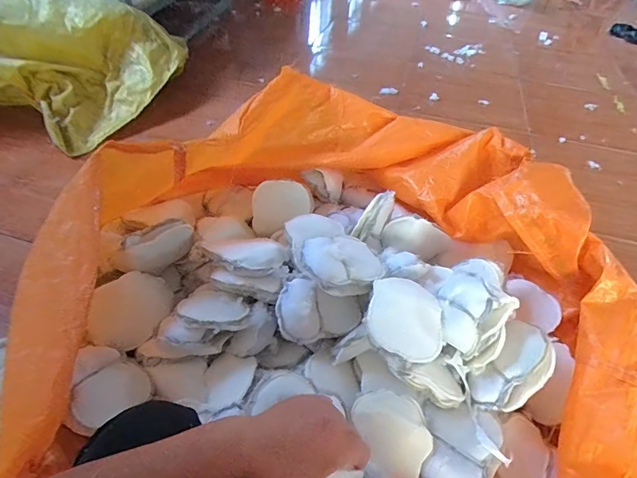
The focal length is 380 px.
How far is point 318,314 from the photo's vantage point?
737 mm

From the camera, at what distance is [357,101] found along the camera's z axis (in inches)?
42.55

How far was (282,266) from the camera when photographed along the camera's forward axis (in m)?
0.75

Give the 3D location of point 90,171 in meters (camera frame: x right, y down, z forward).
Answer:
(-0.414, -0.123, 0.684)

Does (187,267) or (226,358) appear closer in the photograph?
(226,358)

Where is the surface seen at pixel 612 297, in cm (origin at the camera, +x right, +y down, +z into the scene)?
(52.8, 10.5, 67.6)

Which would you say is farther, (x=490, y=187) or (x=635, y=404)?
(x=490, y=187)

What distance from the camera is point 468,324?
67.7 centimetres

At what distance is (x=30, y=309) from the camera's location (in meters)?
0.61

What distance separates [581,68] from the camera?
2.06 meters

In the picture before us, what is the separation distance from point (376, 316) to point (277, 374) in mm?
201

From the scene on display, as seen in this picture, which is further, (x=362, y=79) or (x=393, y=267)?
(x=362, y=79)

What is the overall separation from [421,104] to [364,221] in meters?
1.10

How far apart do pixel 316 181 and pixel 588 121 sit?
1.42 metres

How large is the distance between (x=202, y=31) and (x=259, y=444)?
2272 mm

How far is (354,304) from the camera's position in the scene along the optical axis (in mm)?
789

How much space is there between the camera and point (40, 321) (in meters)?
0.60

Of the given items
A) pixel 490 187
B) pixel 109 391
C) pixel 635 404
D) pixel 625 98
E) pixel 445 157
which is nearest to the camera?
pixel 635 404

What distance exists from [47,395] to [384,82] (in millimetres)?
1836

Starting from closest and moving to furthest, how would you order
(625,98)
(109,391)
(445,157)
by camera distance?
(109,391), (445,157), (625,98)

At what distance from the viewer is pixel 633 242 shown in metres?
1.23

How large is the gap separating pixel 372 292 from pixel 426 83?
158.0 cm

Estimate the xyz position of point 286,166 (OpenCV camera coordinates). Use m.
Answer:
(-0.087, -0.196, 1.022)
